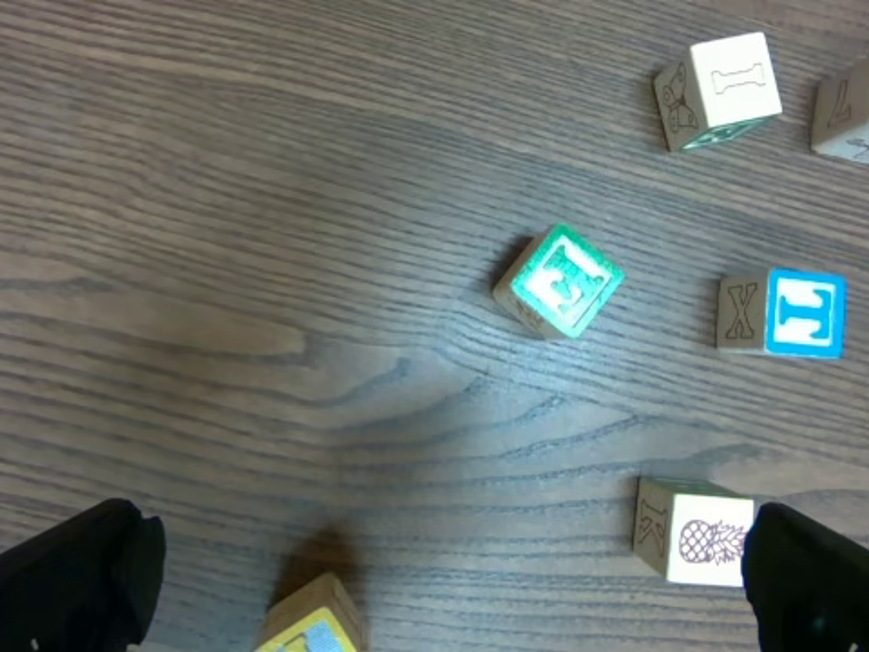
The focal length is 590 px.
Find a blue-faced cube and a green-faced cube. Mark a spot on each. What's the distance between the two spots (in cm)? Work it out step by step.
Blue-faced cube: at (779, 305), depth ≈ 20.9 cm
Green-faced cube: at (553, 290), depth ≈ 20.2 cm
Gap across the image ≈ 8.3 cm
Depth gap = 20.9 − 20.2 = 0.7 cm
Total distance = √(gap across the image² + depth gap²) = √(8.3² + 0.7²) = 8.3 cm
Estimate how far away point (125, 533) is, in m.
0.086
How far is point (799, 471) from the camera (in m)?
0.240
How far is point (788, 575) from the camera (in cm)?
8.3
